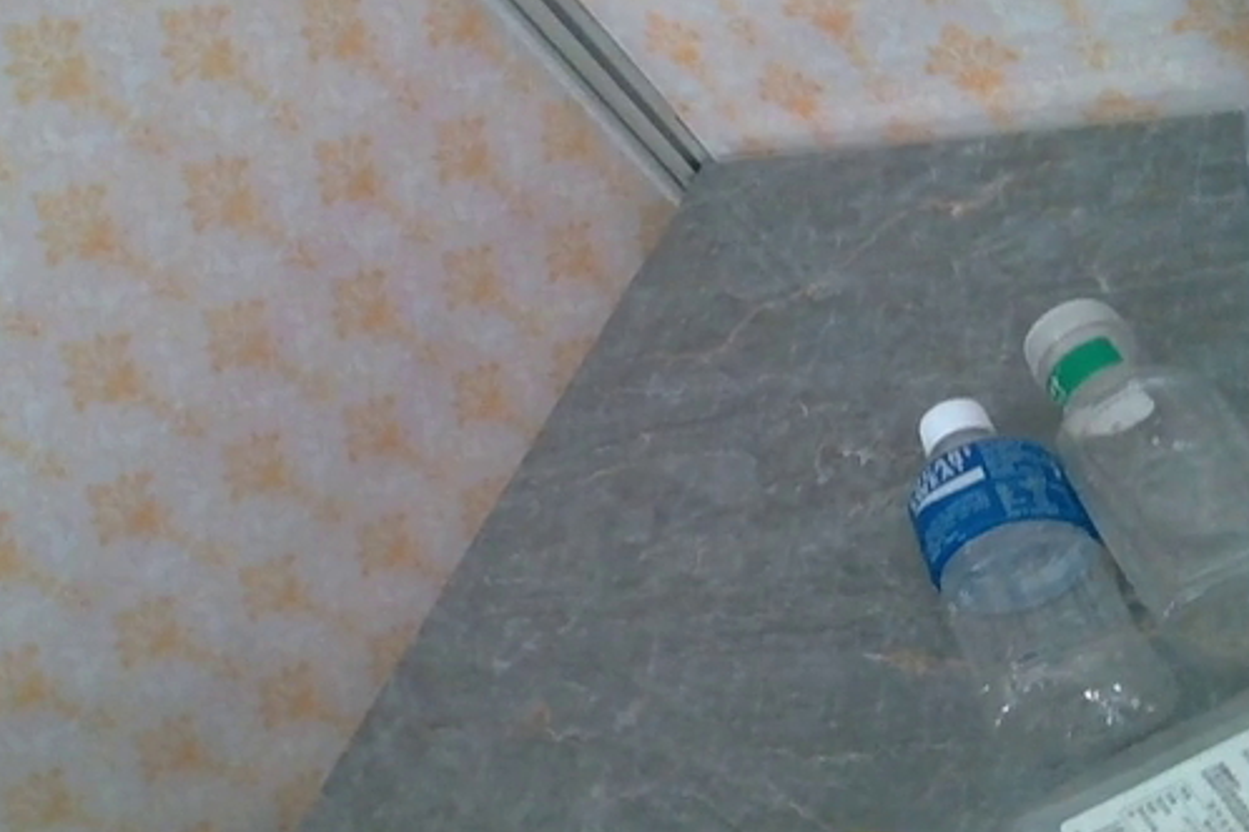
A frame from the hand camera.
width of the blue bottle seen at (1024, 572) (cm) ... 6.3
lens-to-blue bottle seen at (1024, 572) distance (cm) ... 36.5
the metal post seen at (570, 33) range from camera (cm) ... 73.7
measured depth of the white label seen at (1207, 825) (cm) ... 29.2
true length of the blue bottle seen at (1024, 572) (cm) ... 16.0
